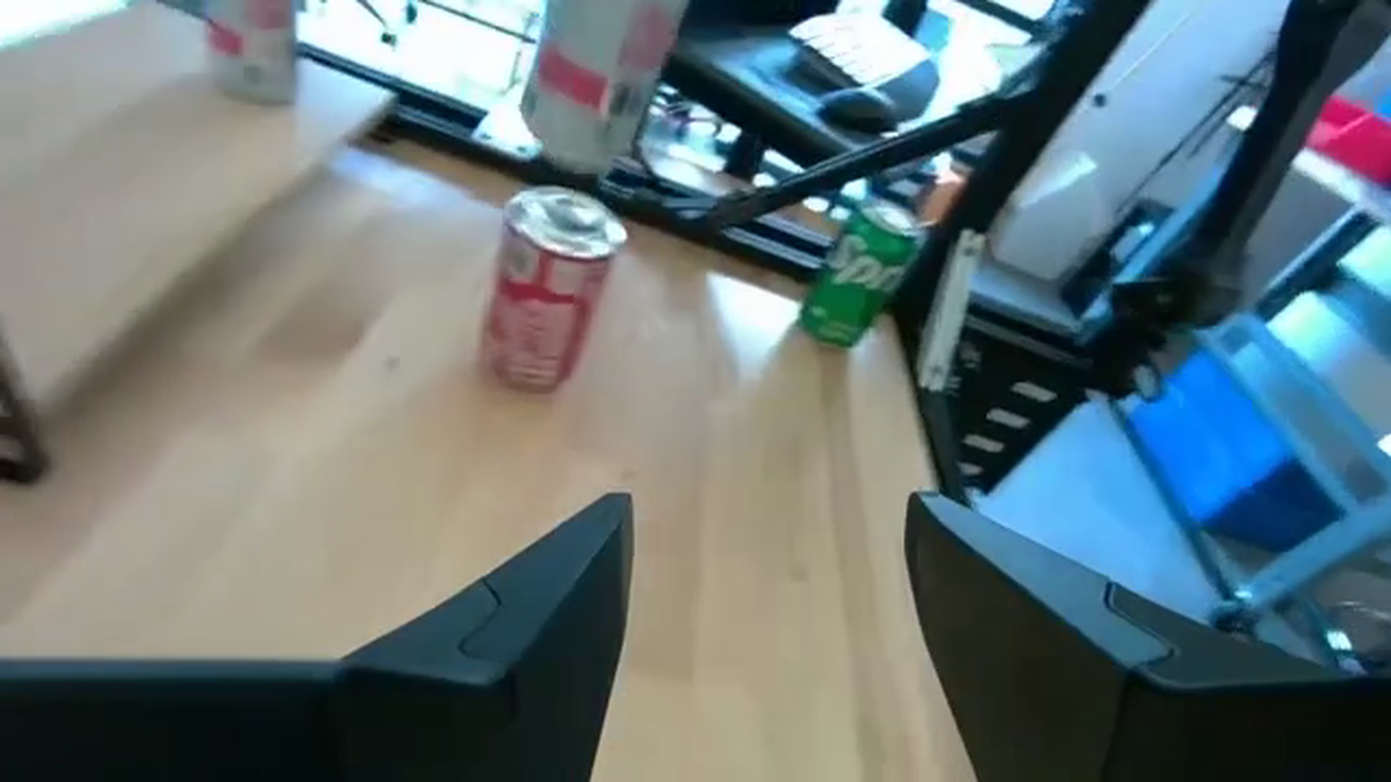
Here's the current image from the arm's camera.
Suppose a cable pulls the white can at [605, 40] and the green can at [876, 246] toward the lens at the same speed. Does the green can at [876, 246] arrive first? -> no
A robot must accept the correct claim about distance to the camera. Which does it accept: the green can at [876, 246] is nearer or the white can at [605, 40] is nearer? -> the white can is nearer
Suppose the white can at [605, 40] stays put and the green can at [876, 246] gets nudged away from it. Seen from the camera, does the green can at [876, 246] slide right or left? -> right
Seen by the camera, which item is not farther right, the white can at [605, 40] or the green can at [876, 246]? -> the white can
